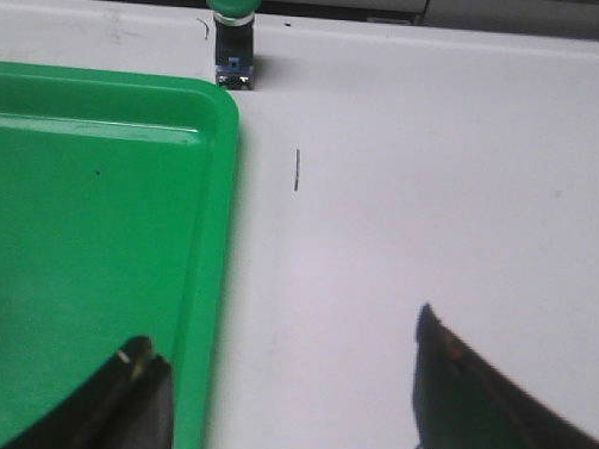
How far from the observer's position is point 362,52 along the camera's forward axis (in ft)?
1.60

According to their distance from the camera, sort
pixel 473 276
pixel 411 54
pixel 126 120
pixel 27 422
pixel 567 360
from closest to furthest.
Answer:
pixel 27 422, pixel 567 360, pixel 473 276, pixel 126 120, pixel 411 54

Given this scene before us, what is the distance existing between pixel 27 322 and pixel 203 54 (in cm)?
24.9

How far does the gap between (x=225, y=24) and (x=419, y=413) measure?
0.35 metres

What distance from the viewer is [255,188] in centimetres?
40.5

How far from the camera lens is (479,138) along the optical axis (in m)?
0.45

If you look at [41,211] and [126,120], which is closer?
[41,211]

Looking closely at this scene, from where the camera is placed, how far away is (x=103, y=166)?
40.0 centimetres

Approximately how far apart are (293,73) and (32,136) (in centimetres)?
20.2

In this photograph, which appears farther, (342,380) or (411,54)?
(411,54)

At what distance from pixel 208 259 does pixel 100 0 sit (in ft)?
0.97

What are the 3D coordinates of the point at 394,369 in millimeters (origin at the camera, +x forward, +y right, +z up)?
(346, 55, -84)

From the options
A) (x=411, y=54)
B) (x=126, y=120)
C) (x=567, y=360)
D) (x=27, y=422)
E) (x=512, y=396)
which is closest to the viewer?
(x=512, y=396)

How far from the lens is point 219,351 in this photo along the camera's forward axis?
0.34 metres

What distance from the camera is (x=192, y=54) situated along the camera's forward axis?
470 millimetres

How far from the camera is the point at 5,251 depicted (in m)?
0.36

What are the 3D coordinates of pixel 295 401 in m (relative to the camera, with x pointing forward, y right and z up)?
(0.329, -0.002, -0.099)

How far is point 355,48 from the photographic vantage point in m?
0.49

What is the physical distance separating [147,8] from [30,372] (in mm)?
316

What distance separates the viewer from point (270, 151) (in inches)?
16.70

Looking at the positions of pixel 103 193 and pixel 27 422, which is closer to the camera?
pixel 27 422

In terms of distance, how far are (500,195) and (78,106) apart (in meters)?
0.31

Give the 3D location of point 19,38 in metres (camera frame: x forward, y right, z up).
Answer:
(0.461, -0.223, 0.148)
